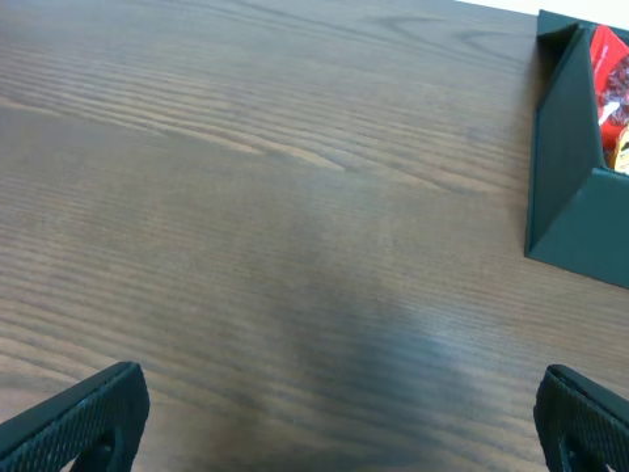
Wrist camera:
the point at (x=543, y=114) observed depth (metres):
0.350
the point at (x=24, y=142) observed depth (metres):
0.308
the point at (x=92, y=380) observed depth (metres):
0.083
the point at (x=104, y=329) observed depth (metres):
0.225
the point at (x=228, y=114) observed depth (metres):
0.341
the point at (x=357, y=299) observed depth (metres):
0.244
